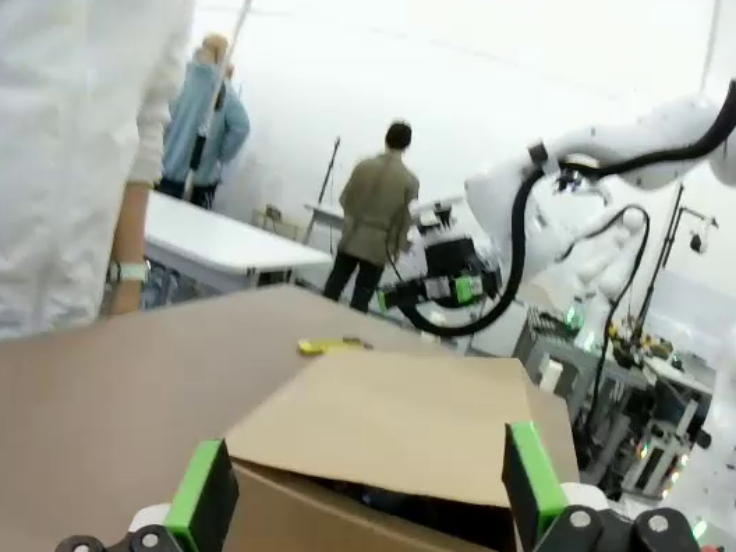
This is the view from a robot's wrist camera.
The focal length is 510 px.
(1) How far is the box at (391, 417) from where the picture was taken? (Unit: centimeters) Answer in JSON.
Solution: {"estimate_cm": 34.4}
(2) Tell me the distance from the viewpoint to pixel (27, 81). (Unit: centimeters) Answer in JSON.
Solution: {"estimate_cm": 38.5}
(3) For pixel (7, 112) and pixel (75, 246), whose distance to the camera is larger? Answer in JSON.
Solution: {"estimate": "pixel (75, 246)"}
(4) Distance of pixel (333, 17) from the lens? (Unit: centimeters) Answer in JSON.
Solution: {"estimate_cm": 437.7}
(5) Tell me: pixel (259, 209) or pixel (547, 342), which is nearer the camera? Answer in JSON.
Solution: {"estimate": "pixel (547, 342)"}
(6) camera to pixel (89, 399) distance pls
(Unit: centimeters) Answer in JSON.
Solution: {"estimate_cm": 39.1}
